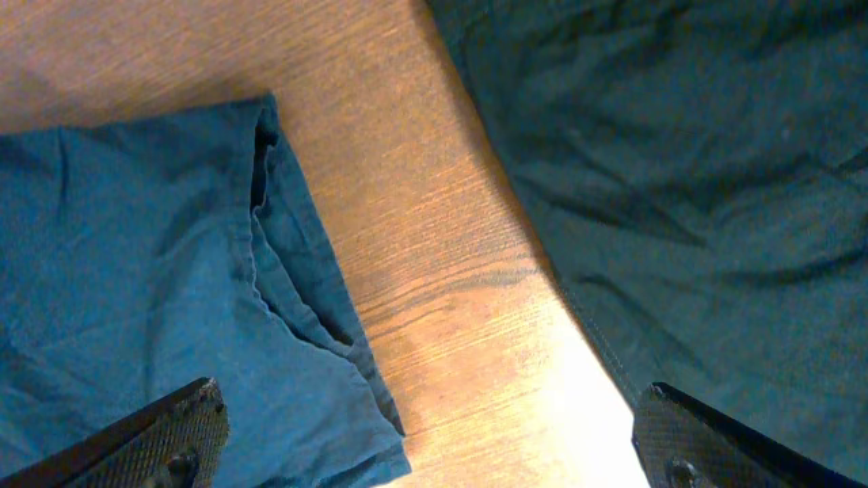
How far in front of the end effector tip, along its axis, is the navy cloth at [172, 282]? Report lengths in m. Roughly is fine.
Something like 0.16 m.

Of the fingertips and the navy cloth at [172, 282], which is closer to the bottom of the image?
The fingertips are nearer the bottom of the image than the navy cloth at [172, 282].

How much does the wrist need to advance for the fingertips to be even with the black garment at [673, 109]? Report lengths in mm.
182 mm ahead.

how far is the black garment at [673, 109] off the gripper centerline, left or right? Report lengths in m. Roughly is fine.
Approximately 0.13 m to the right.

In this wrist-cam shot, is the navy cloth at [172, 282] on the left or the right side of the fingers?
It's left for the navy cloth at [172, 282].

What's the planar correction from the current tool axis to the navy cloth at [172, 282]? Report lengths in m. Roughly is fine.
Go 0.16 m to the left and 0.06 m down.

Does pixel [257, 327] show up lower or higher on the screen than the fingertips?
Pixel [257, 327] is higher in the shot.

